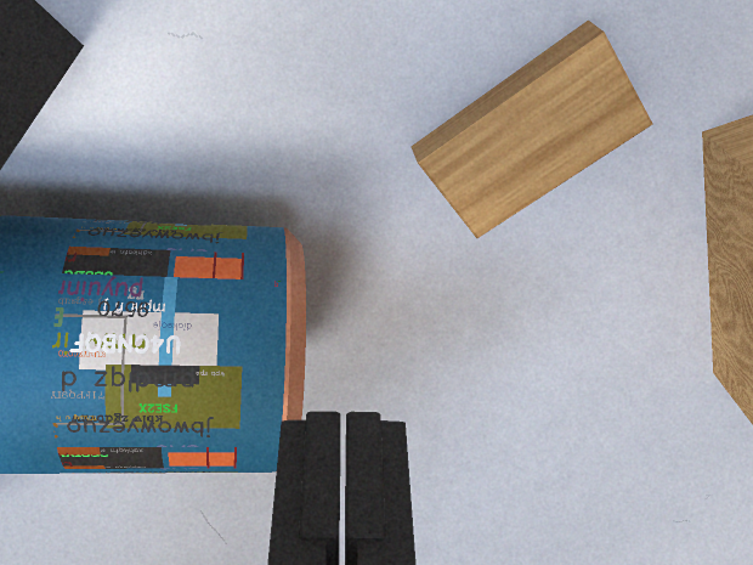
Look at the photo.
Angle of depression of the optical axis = 53 deg
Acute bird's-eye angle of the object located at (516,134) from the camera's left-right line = 36 deg
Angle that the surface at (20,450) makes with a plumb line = 83 deg
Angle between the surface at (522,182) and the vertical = 90 deg
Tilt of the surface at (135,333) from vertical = 46 deg
